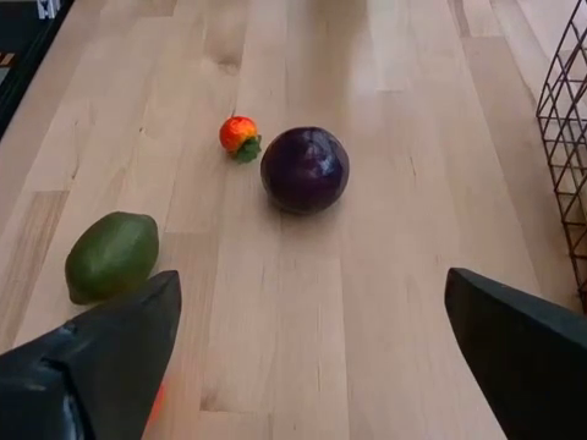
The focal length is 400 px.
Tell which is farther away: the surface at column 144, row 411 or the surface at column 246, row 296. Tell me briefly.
Farther: the surface at column 246, row 296
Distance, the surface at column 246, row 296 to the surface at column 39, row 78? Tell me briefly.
Around 0.344m.
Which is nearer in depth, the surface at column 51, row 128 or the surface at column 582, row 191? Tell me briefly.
The surface at column 582, row 191, I think.
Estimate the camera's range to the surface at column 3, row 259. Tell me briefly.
It's roughly 0.308m from the lens.
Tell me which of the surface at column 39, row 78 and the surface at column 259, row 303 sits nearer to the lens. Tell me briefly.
I'd say the surface at column 259, row 303.
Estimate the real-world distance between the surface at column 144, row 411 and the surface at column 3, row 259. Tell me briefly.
Somewhere around 0.304m.
